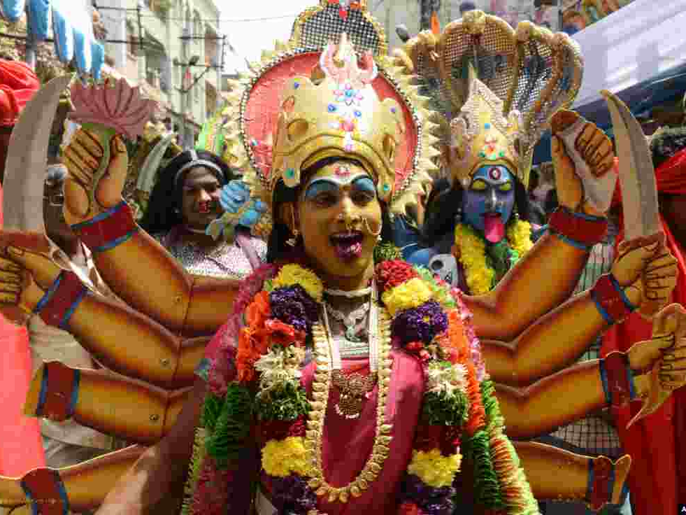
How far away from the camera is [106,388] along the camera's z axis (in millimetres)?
2508

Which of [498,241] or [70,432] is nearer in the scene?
[70,432]

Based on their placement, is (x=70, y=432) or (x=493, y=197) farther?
(x=493, y=197)

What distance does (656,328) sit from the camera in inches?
95.3

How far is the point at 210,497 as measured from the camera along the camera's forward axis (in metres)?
2.16

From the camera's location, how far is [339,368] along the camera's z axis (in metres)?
2.16

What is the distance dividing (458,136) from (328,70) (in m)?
2.03

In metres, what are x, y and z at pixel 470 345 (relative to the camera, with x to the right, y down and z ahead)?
(0.38, 0.26, 2.32)

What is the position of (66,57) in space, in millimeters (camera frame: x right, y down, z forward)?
(-3736, -2693, 10552)

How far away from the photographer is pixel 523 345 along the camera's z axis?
101 inches

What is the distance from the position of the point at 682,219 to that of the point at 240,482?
228cm

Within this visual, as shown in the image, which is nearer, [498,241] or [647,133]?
[498,241]

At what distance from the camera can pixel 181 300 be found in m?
2.60

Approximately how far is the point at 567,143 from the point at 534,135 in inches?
78.4

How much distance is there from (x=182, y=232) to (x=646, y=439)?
2.48 meters

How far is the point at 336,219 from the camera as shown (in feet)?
7.09

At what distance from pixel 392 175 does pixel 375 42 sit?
75 centimetres

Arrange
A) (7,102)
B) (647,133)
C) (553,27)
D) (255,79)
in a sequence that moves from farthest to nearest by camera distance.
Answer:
(553,27) → (647,133) → (7,102) → (255,79)

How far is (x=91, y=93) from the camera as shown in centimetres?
235

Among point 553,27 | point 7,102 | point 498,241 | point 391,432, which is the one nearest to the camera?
point 391,432

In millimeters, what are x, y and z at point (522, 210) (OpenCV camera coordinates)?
(988, -257, 4329)

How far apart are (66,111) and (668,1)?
409cm

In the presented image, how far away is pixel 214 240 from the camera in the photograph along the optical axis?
404cm
